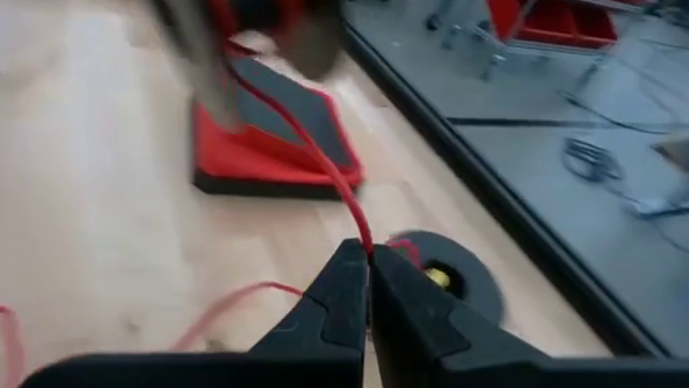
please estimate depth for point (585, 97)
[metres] 3.151
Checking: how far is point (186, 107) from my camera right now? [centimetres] 32.1
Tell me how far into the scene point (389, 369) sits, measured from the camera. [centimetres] 8.3
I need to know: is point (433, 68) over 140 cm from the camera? Yep.
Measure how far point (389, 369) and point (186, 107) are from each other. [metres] 0.286
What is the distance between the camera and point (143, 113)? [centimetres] 30.1
